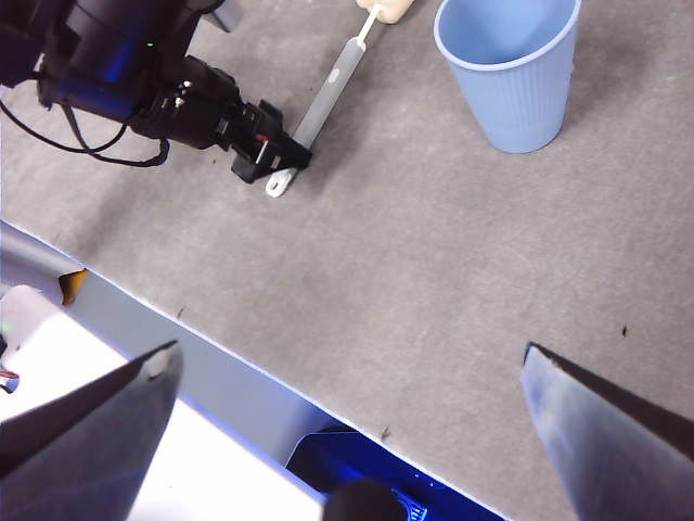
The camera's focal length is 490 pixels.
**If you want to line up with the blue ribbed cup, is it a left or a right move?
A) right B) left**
A

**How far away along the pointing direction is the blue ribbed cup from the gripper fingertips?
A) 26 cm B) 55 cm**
A

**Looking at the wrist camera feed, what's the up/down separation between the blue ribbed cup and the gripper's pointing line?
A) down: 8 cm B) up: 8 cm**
B

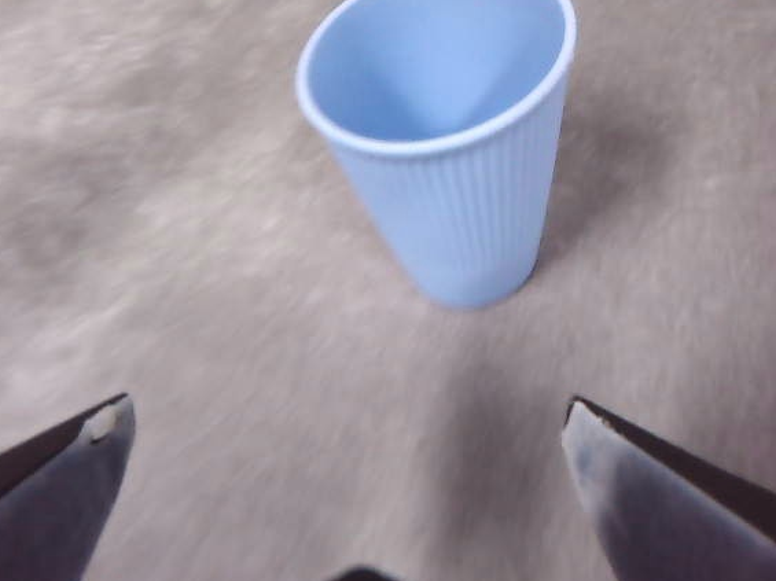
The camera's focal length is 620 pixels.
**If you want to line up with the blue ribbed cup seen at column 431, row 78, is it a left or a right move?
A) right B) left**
A

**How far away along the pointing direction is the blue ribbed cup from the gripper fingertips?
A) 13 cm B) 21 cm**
A

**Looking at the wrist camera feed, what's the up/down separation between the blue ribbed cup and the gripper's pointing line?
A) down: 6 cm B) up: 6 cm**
B

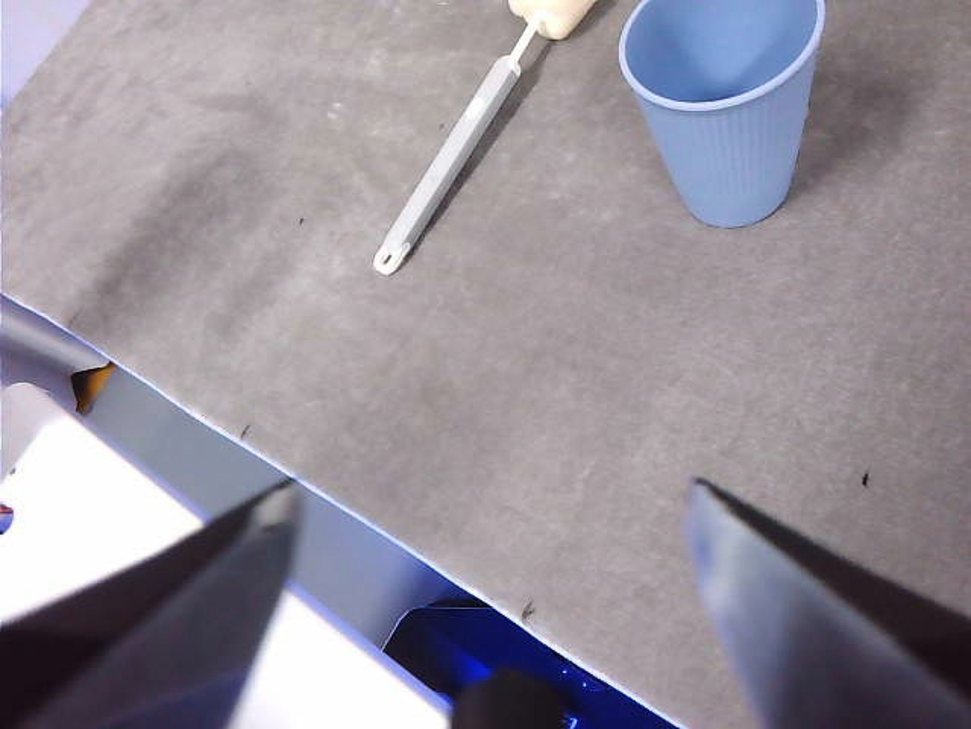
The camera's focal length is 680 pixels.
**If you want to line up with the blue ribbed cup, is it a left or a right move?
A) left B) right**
B

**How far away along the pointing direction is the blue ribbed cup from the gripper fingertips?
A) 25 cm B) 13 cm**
A

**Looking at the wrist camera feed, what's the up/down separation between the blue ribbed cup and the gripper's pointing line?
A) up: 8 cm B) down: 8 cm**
A

